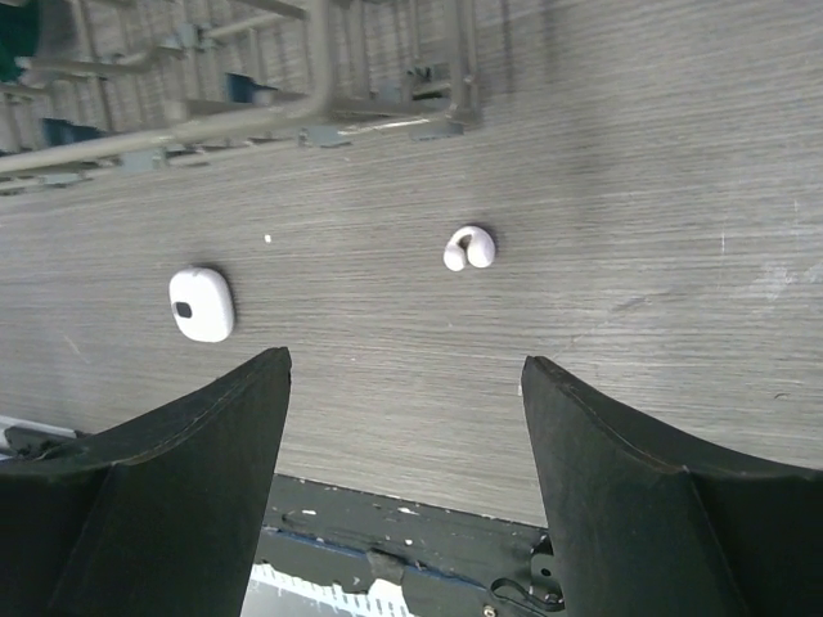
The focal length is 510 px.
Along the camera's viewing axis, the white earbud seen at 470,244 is 10.5 in out.
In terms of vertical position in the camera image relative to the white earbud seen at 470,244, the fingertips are further down.
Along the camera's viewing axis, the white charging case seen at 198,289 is 13.4 in out.
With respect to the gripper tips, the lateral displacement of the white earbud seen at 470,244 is 1.3 in to the right.
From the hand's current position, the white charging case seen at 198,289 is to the left.
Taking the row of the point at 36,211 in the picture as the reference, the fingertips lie below it.
